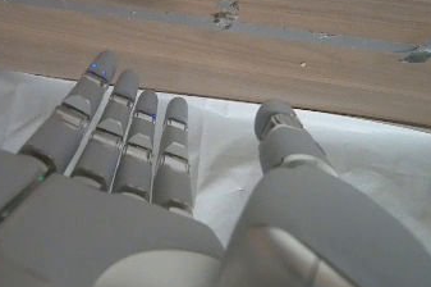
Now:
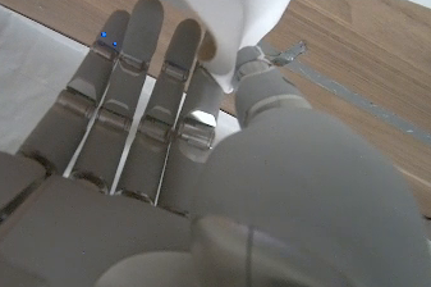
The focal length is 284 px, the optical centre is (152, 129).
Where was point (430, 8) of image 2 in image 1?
out of view
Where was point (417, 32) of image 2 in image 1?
out of view
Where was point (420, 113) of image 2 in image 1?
out of view
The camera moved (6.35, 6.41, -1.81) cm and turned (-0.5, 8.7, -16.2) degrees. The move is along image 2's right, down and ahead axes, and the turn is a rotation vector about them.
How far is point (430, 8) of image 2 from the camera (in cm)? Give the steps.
Match in image 1: out of view, so can't triangulate
Depth by eye: about 17.6 cm
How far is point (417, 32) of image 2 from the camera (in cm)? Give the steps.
Match in image 1: out of view, so can't triangulate
Depth by eye: about 19.8 cm
